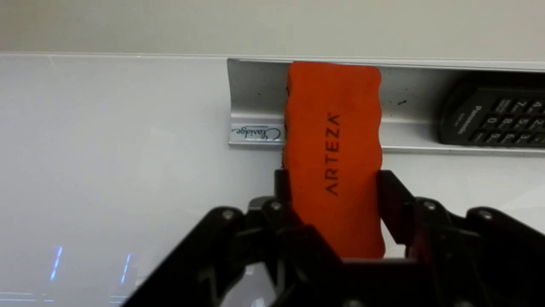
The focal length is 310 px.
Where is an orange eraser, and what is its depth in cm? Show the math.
Pixel: (334, 128)
Edges: (283, 161), (381, 159)
Span in pixels = √((381 - 283)² + (161 - 159)²) = 98 px
True span ≈ 5.2 cm
Distance = focal length × true span / span in pixels = 310 × 5.2 / 98 = 16.4 cm
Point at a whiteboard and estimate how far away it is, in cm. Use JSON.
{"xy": [107, 170], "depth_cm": 22.2}
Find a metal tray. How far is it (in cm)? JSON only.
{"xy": [255, 90], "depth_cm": 21.6}
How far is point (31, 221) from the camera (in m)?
0.20
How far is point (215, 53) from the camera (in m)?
0.28
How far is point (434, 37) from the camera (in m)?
0.29
